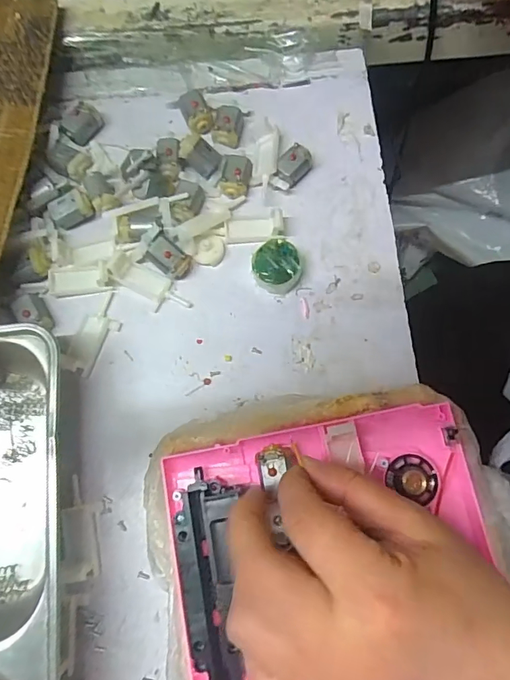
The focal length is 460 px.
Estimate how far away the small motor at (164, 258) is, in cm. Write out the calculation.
Edges: (149, 242), (189, 271)
Physical span ~ 3.4 cm
Span in pixels = sqrt((189 - 149)**2 + (271 - 242)**2) = 49 px
Distance from the camera = focal length * physical span / span in pixels = 460 * 3.4 / 49 = 31.9 cm
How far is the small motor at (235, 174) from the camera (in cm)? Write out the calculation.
Edges: (234, 154), (234, 199)
Physical span ~ 3.2 cm
Span in pixels = 199 - 154 = 45 px
Distance from the camera = focal length * physical span / span in pixels = 460 * 3.2 / 45 = 32.7 cm
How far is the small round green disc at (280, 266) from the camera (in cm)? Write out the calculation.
Edges: (277, 237), (277, 294)
Physical span ~ 3.9 cm
Span in pixels = 294 - 237 = 57 px
Distance from the camera = focal length * physical span / span in pixels = 460 * 3.9 / 57 = 31.5 cm
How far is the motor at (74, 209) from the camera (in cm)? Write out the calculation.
Edges: (52, 221), (89, 199)
Physical span ~ 3.0 cm
Span in pixels = sqrt((89 - 52)**2 + (221 - 199)**2) = 43 px
Distance from the camera = focal length * physical span / span in pixels = 460 * 3.0 / 43 = 32.1 cm
